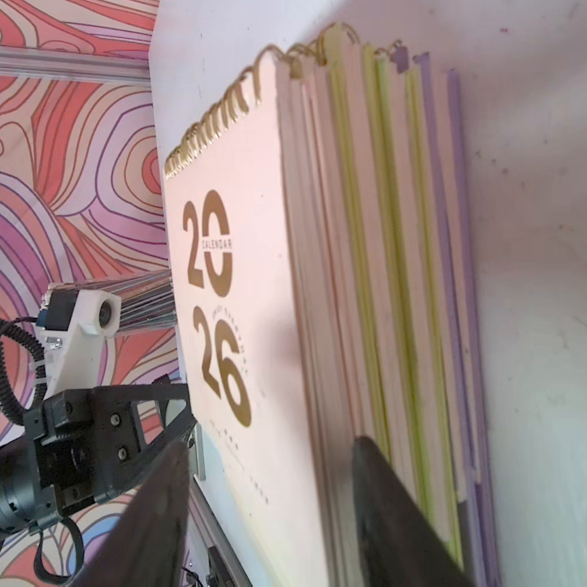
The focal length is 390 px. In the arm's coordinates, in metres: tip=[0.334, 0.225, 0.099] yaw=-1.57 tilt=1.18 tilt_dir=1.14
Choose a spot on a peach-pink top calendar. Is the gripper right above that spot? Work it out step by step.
Peach-pink top calendar: pixel (241, 372)
Where the gripper would land: (517, 392)
Offset right in the picture ≈ -0.050 m
Offset up in the picture ≈ 0.000 m
Picture right, in the arm's axes = (cos(yaw), sin(yaw)) = (cos(-1.57), sin(-1.57)) = (0.001, -1.000)
Picture up, in the arm's axes = (-sin(yaw), cos(yaw)) = (1.000, 0.001)
Move = offset right × picture right + offset up × picture up = -0.050 × (0.001, -1.000) + 0.000 × (1.000, 0.001) = (0.000, 0.050) m
Target = tip + move = (0.334, 0.225) + (0.000, 0.050) = (0.334, 0.275) m
Length of the move = √(0.000² + 0.050²) = 0.050 m
Lined up (within 0.02 m)? 0.050 ≥ 0.02, so no
